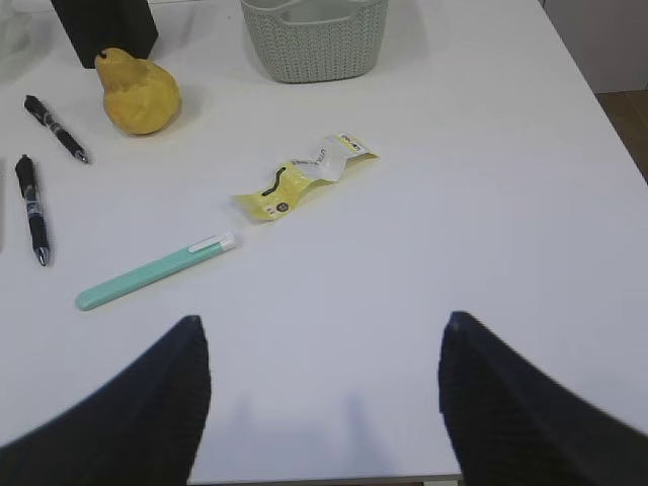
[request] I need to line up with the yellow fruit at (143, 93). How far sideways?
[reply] 16.0 centimeters left
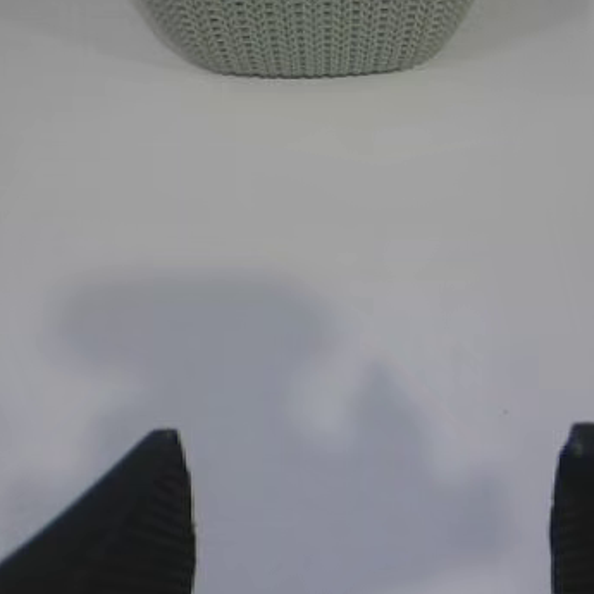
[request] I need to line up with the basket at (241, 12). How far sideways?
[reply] 4.2 centimeters left
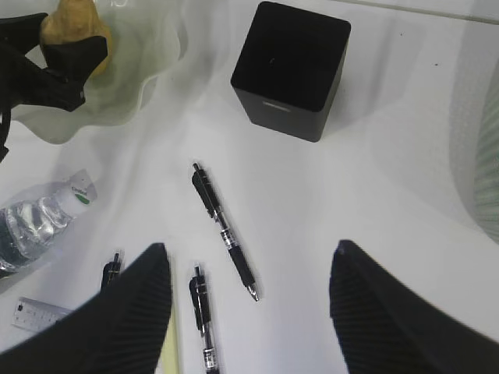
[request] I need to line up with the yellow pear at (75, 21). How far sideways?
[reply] 14.8 centimeters left
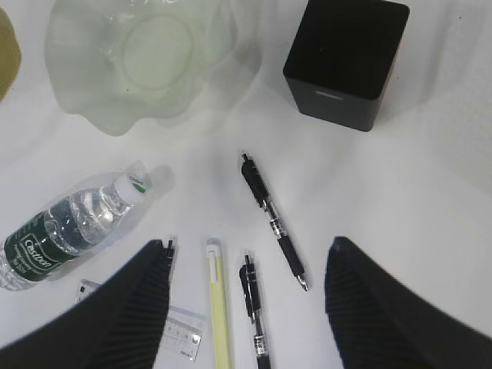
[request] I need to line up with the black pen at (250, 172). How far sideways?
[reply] 1.1 centimeters right
